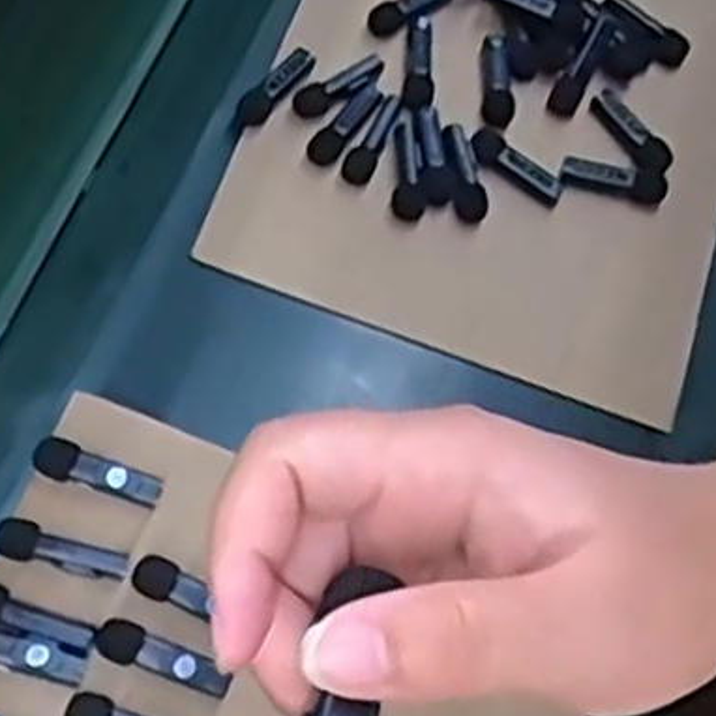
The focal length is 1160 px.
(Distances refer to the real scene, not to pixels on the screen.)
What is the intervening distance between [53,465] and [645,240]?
38.9 centimetres

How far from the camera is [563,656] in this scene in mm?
212

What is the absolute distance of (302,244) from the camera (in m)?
0.684

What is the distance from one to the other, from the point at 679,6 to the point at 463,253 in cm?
24.7

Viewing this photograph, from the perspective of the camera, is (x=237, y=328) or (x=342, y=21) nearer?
(x=237, y=328)

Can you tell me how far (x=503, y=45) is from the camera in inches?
30.18

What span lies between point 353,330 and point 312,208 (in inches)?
3.07

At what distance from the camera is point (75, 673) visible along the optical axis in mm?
525

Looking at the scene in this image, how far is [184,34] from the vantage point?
75.1cm

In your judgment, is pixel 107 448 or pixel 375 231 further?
pixel 375 231

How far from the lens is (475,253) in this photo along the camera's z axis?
0.710 metres

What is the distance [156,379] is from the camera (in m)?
0.646

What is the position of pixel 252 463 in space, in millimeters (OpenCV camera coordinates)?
(-21, 21, 227)

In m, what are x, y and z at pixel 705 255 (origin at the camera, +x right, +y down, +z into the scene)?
(0.216, -0.063, 0.740)

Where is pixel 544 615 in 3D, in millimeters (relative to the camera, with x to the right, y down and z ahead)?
(34, 47, 212)

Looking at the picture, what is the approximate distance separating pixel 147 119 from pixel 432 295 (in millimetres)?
208

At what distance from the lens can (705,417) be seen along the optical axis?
703mm

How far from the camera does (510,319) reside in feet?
2.286

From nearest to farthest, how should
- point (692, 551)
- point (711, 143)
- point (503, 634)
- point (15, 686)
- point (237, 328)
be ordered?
point (503, 634), point (692, 551), point (15, 686), point (237, 328), point (711, 143)

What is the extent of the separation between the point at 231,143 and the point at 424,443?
1.707 feet

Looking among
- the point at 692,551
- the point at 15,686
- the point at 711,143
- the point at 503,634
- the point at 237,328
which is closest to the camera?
the point at 503,634

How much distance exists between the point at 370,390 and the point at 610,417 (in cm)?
14.0

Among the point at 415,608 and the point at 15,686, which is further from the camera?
the point at 15,686
